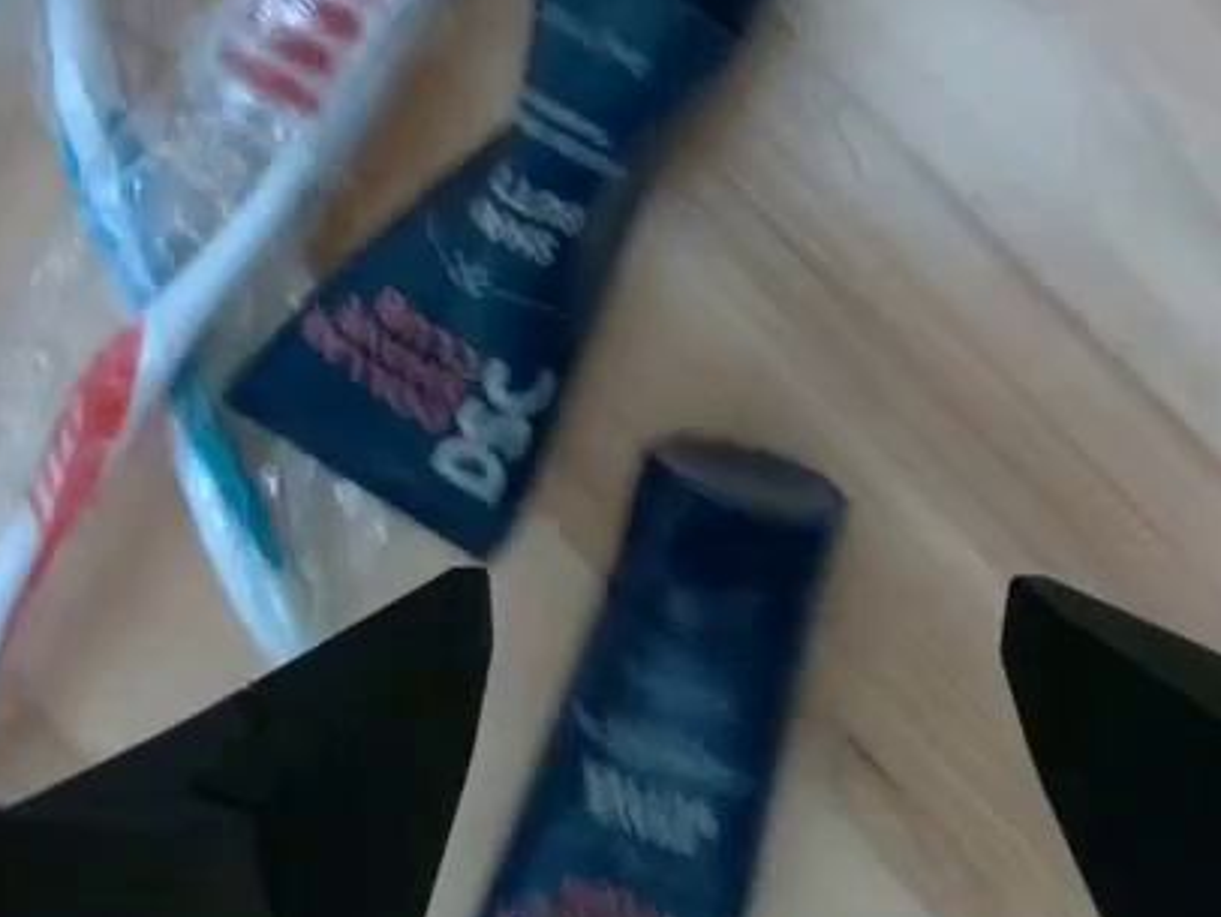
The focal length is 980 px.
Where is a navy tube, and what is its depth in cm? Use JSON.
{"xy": [663, 699], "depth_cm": 12.6}
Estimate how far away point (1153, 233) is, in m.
0.135
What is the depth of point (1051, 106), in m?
0.134
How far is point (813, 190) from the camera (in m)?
0.140
